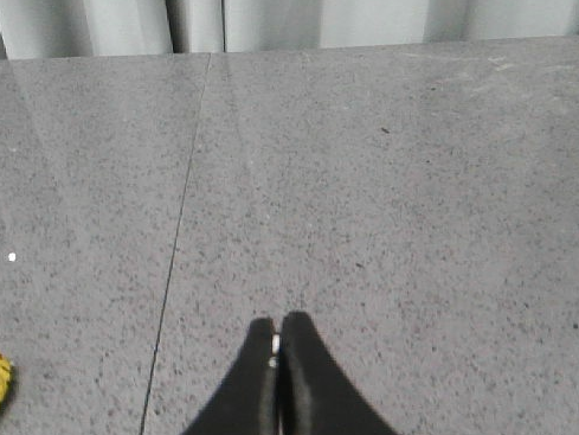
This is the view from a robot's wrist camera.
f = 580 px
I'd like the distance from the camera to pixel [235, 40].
65.0cm, roughly.
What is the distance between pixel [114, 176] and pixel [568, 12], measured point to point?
I'd say 52.1cm.
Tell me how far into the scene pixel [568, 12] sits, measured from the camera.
64.8cm from the camera.
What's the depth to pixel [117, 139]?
Depth: 50.5cm.
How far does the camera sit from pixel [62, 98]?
56.5cm or so.
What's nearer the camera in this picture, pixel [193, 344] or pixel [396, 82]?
Pixel [193, 344] is nearer the lens.
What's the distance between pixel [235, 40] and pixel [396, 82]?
19.2cm or so.
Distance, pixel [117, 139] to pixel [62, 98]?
Somewhere around 10.6cm.
